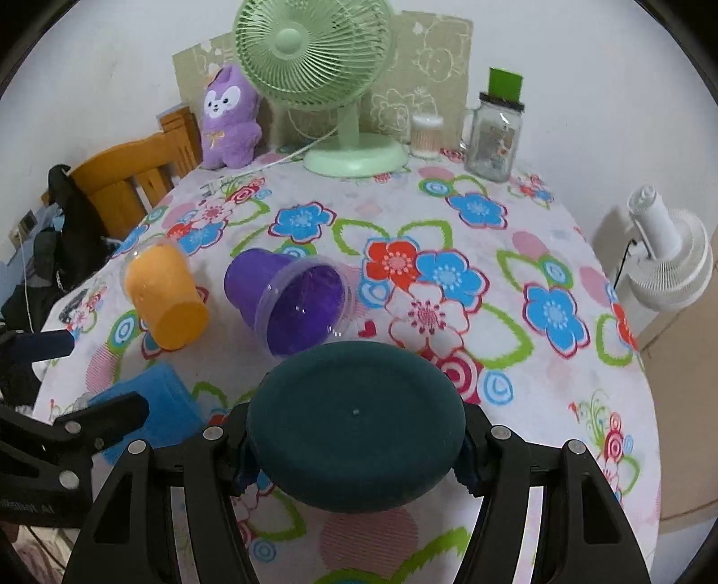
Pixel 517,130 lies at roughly 29cm from the camera.
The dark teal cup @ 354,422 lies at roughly 7cm from the camera.
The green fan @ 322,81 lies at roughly 24cm from the camera.
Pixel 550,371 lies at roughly 18cm from the camera.
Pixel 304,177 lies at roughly 38cm from the camera.
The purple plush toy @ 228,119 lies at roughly 36cm from the camera.
